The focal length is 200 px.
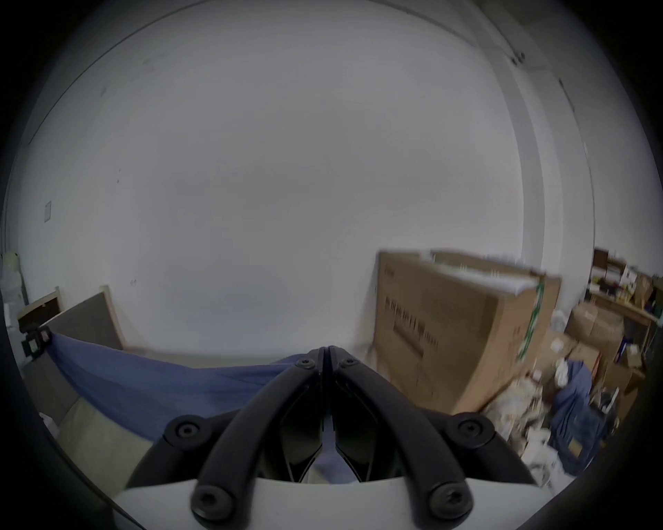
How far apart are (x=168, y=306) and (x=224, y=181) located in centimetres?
65.6

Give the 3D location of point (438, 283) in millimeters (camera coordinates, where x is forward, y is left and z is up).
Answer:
(476, -285, -47)

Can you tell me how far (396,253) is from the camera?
0.774m

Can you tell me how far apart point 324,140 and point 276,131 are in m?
0.198

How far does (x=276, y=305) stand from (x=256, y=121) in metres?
0.790

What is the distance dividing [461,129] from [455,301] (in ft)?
3.231

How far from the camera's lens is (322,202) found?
751 mm

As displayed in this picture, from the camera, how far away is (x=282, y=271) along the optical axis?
0.790 m

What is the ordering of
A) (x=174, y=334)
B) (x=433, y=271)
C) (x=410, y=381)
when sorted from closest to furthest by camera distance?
(x=433, y=271) < (x=410, y=381) < (x=174, y=334)

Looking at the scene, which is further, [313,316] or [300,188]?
[313,316]

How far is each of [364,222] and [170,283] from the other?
0.926 m

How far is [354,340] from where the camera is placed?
0.929m

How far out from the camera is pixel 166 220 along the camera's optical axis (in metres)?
0.645

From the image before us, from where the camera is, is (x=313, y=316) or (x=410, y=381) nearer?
(x=410, y=381)

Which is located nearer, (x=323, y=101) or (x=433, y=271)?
(x=433, y=271)

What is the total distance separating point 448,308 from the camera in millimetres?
432

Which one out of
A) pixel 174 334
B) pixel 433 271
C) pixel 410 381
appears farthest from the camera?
pixel 174 334

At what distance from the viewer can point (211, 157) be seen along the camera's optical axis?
62.7cm

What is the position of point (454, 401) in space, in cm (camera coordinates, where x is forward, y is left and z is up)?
(36.3, -31.9, -35.3)

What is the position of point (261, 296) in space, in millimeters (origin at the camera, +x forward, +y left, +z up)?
(800, 301, -132)

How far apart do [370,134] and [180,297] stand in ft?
3.687

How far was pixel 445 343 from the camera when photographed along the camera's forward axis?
0.433m

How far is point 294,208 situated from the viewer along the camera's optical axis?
0.739 metres
